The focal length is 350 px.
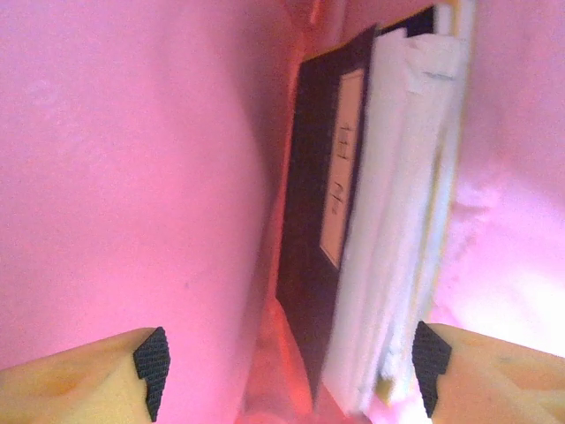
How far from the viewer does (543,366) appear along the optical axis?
0.068 meters

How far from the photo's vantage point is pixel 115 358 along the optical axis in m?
0.072

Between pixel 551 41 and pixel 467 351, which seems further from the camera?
pixel 551 41

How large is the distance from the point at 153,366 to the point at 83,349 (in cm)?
1.7

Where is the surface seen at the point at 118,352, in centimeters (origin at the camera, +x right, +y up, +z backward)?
(-3.5, -2.9, -7.5)

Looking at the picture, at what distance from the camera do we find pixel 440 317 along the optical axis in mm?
177

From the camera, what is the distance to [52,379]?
0.069m

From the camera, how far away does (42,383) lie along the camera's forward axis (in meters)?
0.067

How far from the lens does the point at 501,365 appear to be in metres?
0.068

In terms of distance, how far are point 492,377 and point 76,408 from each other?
0.235 ft

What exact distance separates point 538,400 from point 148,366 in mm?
78

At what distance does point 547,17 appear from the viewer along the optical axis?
0.450 feet

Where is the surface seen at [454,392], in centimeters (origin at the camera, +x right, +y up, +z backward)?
(3.6, -3.7, -7.2)

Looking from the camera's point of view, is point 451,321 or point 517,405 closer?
point 517,405

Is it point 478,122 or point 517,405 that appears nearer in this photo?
point 517,405

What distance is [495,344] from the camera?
0.246ft
